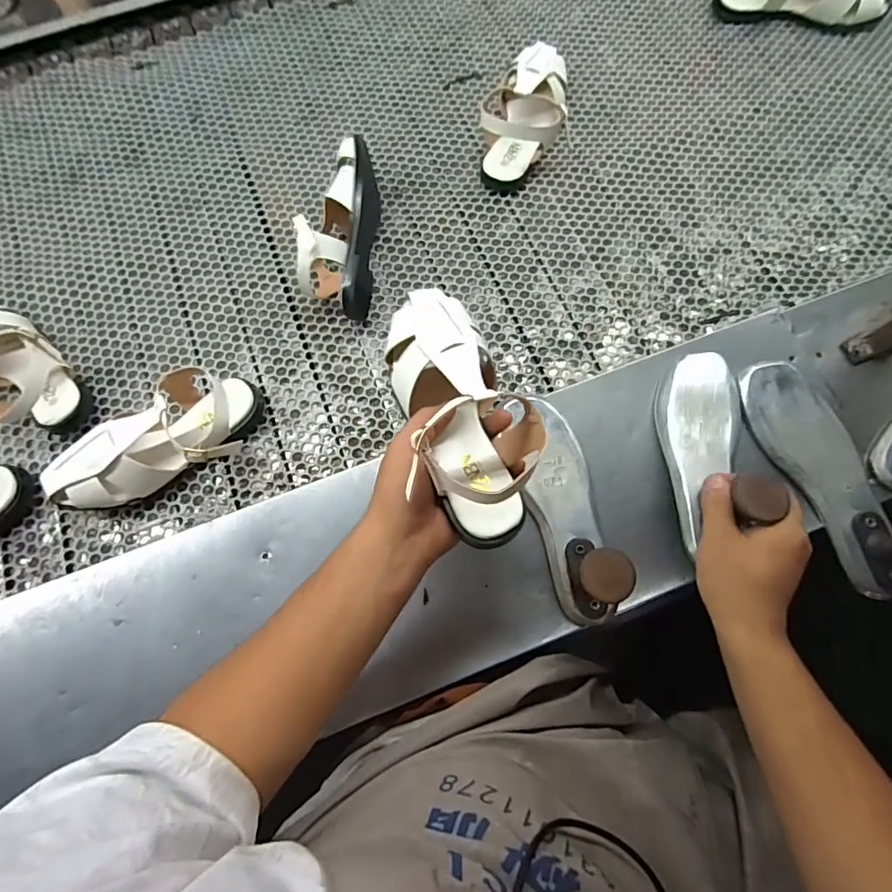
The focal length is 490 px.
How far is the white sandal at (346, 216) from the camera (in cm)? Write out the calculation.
Endpoints: (362, 137), (342, 310)
Real span ≈ 21.8 cm
Apparent span = √((362 - 342)² + (310 - 137)²) = 174 px
Depth = focal length · real span / apparent span = 490 · 21.8 / 174 = 61.4 cm
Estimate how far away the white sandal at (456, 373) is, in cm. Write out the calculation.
Endpoints: (409, 293), (514, 536)
Real span ≈ 22.0 cm
Apparent span = √((514 - 409)² + (536 - 293)²) = 265 px
Depth = focal length · real span / apparent span = 490 · 22.0 / 265 = 40.7 cm
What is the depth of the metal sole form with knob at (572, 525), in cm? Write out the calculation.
Endpoints: (528, 397), (618, 606)
Real span ≈ 22.2 cm
Apparent span = √((618 - 528)² + (606 - 397)²) = 228 px
Depth = focal length · real span / apparent span = 490 · 22.2 / 228 = 47.7 cm
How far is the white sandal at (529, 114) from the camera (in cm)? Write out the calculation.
Endpoints: (564, 61), (481, 175)
Real span ≈ 19.7 cm
Apparent span = √((564 - 481)² + (175 - 61)²) = 141 px
Depth = focal length · real span / apparent span = 490 · 19.7 / 141 = 68.5 cm
